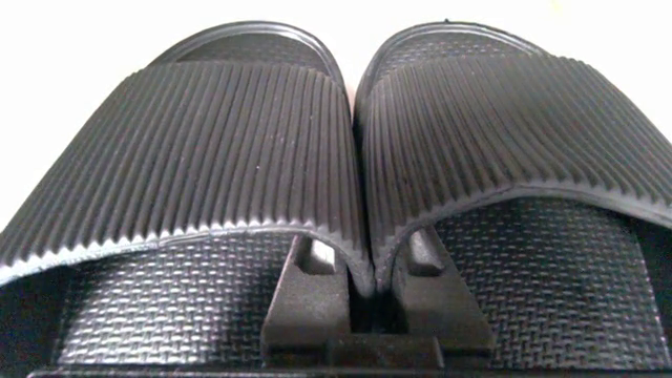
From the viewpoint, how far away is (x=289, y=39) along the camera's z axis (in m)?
0.172

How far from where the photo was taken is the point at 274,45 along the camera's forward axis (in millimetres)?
167

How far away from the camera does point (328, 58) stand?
0.161 m

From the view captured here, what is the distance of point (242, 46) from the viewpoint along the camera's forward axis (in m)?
0.164

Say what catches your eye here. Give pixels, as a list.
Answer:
- black slippers [242,147]
